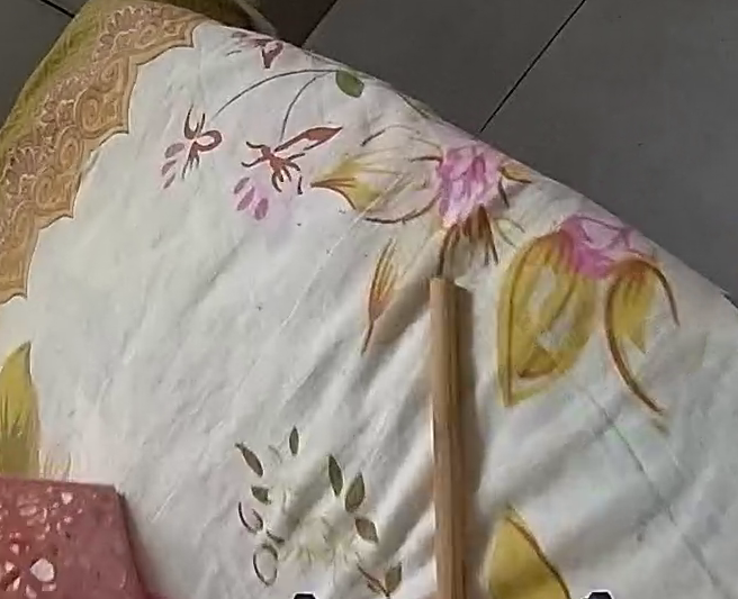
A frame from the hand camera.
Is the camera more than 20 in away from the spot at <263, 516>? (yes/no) no
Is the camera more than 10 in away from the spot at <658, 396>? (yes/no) no
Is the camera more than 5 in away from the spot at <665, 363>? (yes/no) yes
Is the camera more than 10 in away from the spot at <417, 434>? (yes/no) no
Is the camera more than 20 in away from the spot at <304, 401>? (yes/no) no
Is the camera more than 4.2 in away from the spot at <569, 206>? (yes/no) yes
